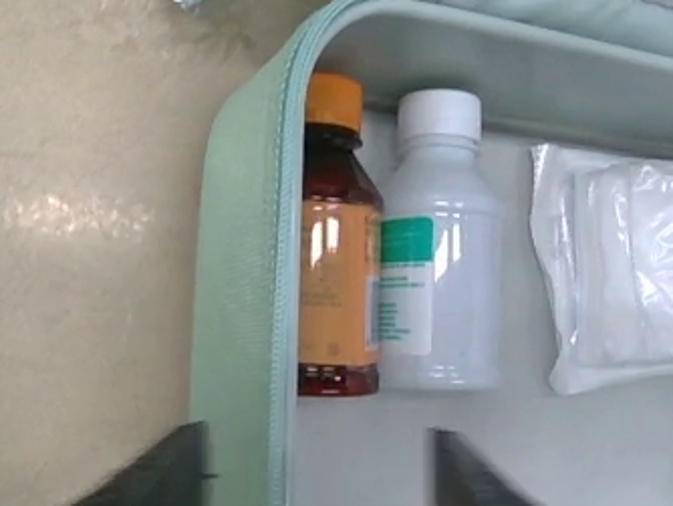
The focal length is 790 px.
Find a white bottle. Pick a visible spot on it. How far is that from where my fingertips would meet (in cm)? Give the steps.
Where the fingertips would meet: at (316, 447), depth: about 14.8 cm
White bottle: at (442, 228), depth: about 25.0 cm
Ahead = object depth - fingertip depth = 25.0 - 14.8 = 10.2 cm
Right of the fingertips: about 3.4 cm
Down from the fingertips: about -5.2 cm
Total distance = sqrt(ahead^2 + right^2 + down^2) = sqrt(10.2^2 + 3.4^2 + (-5.2)^2) = 11.9 cm
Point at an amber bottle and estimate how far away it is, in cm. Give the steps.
Pixel: (339, 194)
Opposite edges: (337, 396), (344, 78)
Span in pixels = sqrt((344 - 337)^2 + (396 - 78)^2) = 318 px
Physical span: about 9.8 cm
Depth = focal length * physical span / span in pixels = 790 * 9.8 / 318 = 24.3 cm
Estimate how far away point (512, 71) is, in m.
0.254
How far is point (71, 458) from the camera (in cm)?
24.7
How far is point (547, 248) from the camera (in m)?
0.317
